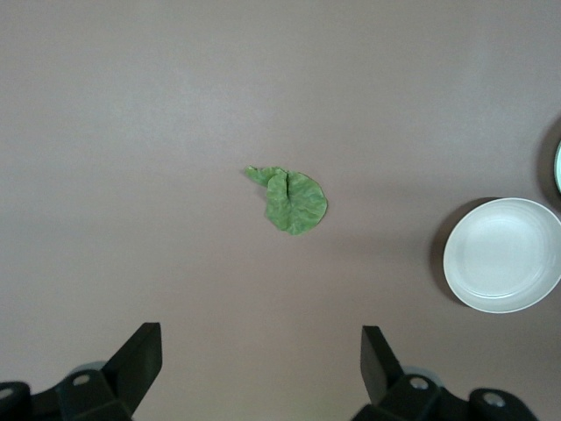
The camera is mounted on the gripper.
[request] How far away does the point at <145, 353> sit from the point where this was shot in centimeters?
[reply] Roughly 13.3 centimetres.
[request] Camera distance of the point at <26, 337> in centimeters?
[reply] Roughly 65.5 centimetres.
[request] Let me know the depth of the point at <143, 364>. Give it in centimeters.
[reply] Roughly 13.1 centimetres.
[request] How far does the camera sit from the point at <380, 219> in centimeters?
[reply] Roughly 57.6 centimetres.
[request] Give me the range from the camera to the point at <87, 139>. Give it in centimeters.
[reply] Roughly 57.7 centimetres.
[request] Determine whether the point at <18, 351> or the point at <424, 38> is closer to the camera.
[reply] The point at <424, 38>.
